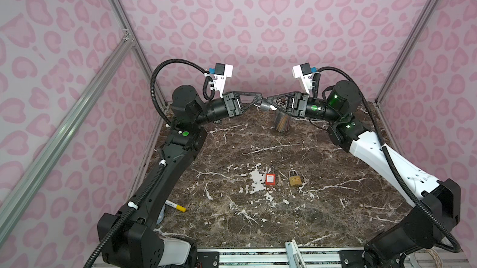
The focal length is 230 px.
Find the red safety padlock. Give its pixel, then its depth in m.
(271, 179), 0.925 m
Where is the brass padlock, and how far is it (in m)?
(295, 180), 0.929 m
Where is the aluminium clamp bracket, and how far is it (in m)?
(296, 264), 0.726 m
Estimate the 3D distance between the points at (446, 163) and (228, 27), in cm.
100.4
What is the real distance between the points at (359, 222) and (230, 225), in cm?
47.4
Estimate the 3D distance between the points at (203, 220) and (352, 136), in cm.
62.3
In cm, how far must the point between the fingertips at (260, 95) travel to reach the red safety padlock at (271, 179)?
43.5
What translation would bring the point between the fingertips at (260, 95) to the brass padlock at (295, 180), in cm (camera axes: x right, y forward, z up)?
14.3, 30.7, -31.2
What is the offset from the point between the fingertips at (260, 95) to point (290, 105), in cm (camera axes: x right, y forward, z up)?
7.8, -2.7, -2.8
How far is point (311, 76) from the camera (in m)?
0.615
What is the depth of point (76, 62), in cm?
70.2
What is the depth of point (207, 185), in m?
0.929
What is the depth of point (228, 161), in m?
0.998
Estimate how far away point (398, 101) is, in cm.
111.7
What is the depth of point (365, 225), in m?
0.825
